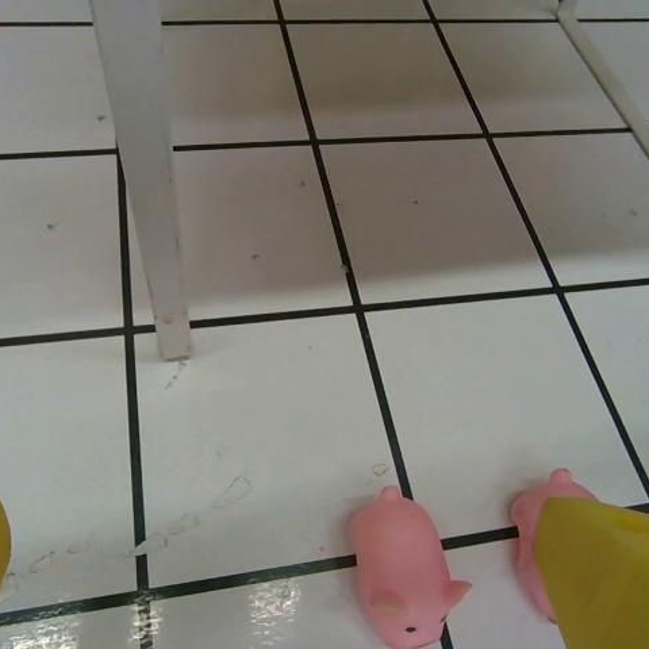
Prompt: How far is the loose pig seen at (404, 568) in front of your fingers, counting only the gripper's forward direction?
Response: The loose pig seen at (404, 568): 5 cm.

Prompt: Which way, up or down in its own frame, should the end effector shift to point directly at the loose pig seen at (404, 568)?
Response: Shift down.

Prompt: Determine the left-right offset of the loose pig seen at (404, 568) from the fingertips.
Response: 4 cm to the right, approximately.

